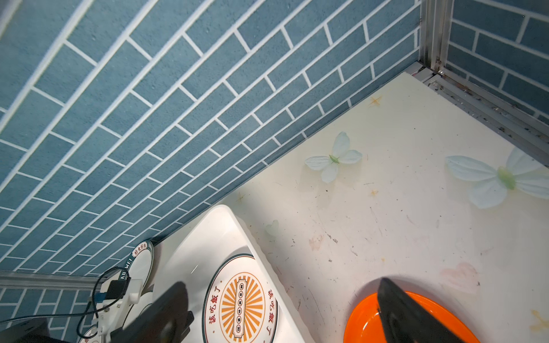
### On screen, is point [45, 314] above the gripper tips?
No.

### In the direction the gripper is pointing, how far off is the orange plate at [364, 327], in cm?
8.5 centimetres.

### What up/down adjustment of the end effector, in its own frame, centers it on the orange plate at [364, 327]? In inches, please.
Down 7.7 inches.

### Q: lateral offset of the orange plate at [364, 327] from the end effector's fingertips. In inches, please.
Right 4.6 inches.

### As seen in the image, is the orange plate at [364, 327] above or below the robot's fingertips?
Below.

